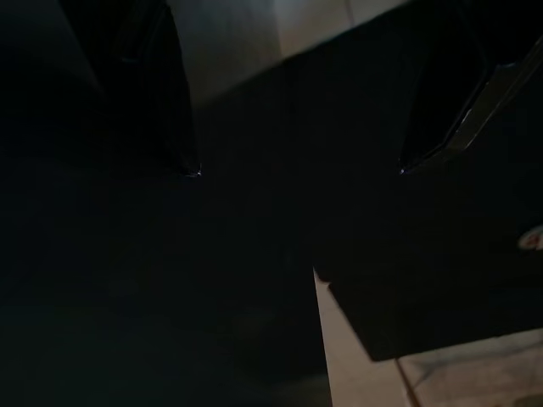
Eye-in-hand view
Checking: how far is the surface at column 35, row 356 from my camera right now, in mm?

94 millimeters

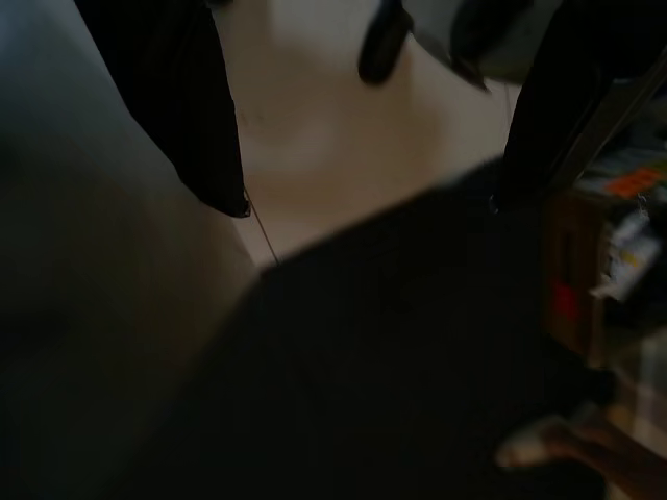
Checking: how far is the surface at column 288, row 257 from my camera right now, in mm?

758 millimeters

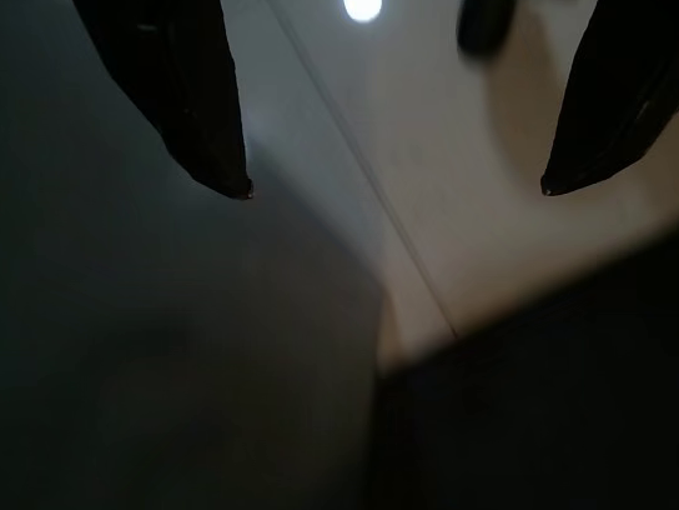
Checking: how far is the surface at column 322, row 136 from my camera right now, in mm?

689 millimeters

